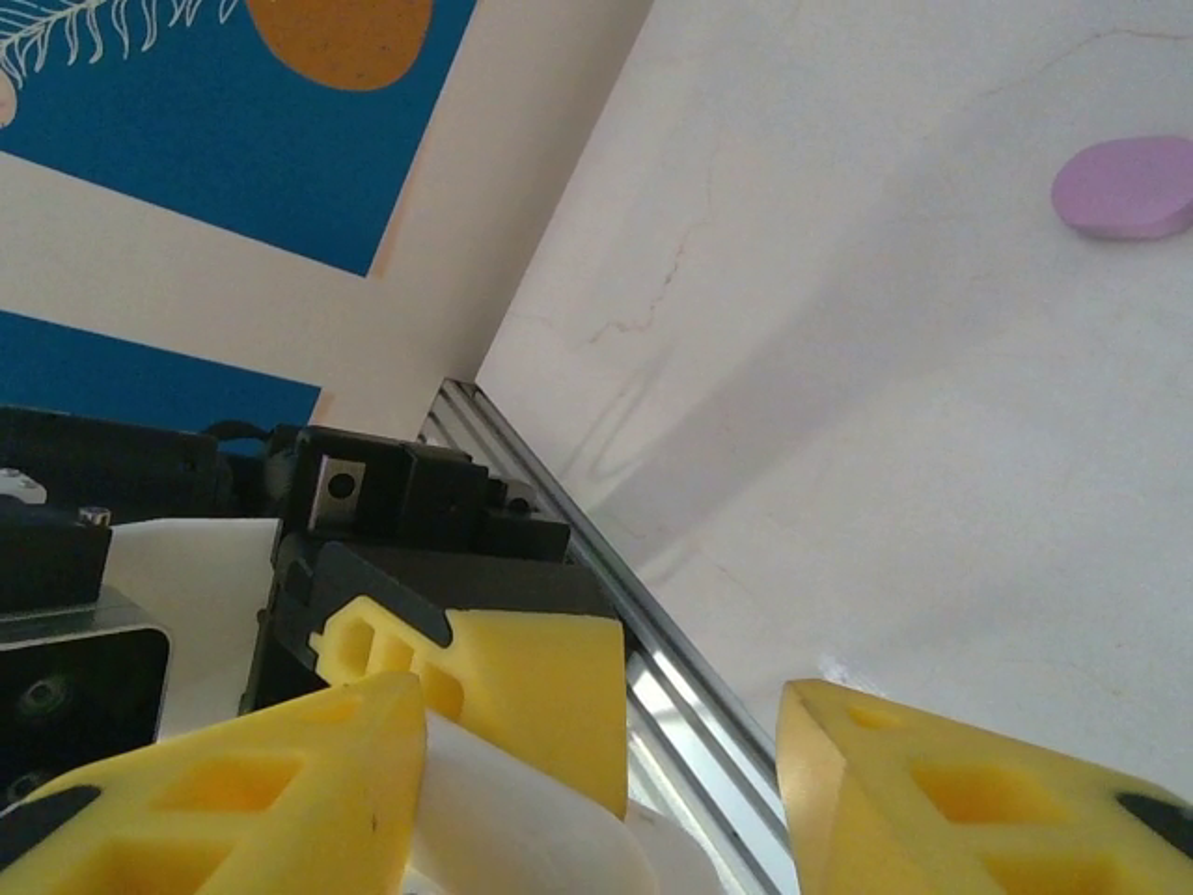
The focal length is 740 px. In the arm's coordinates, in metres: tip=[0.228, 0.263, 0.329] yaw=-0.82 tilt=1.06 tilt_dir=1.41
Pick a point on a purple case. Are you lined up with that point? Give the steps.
Purple case: pixel (1124, 187)
Where the gripper would land if lowered straight down: (1167, 684)
Gap right in the image ≈ 0.028 m, ignoring height (the point only appears left of the landing spot because of the viewpoint)
Gap up in the image ≈ 0.212 m
Image right, in the arm's axes = (cos(yaw), sin(yaw)) = (cos(-0.82), sin(-0.82)) = (0.682, -0.731)
Image up, in the arm's axes = (-sin(yaw), cos(yaw)) = (0.731, 0.682)
Move = gap right × image right + gap up × image up = 0.028 × (0.682, -0.731) + 0.212 × (0.731, 0.682) = (0.174, 0.124) m
New position = tip + move = (0.228, 0.263) + (0.174, 0.124) = (0.402, 0.387) m
Length of the move = √(0.174² + 0.124²) = 0.214 m
Lined up (within 0.02 m)? 0.214 ≥ 0.02, so no
